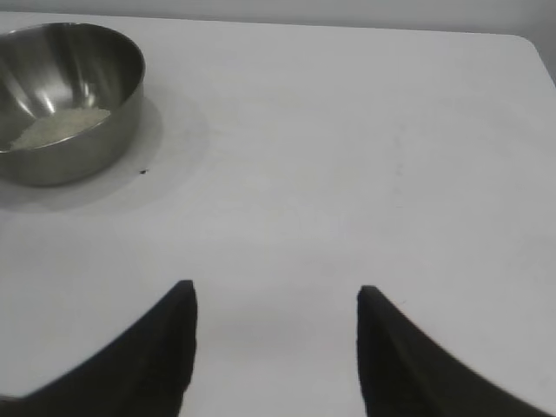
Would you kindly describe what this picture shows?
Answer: A shiny grey bowl with some pale, grainy contents sits at the left of a mostly empty white tabletop, with two dark, blurry gripper fingers at the bottom edge.
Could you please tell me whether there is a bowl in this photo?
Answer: Yes, there is a bowl at the left side of the photo.
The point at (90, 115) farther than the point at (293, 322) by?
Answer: Just about 5.1 inches.
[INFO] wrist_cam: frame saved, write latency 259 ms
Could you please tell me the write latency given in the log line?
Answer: 259 ms
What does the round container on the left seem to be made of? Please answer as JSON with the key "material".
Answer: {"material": "metal"}
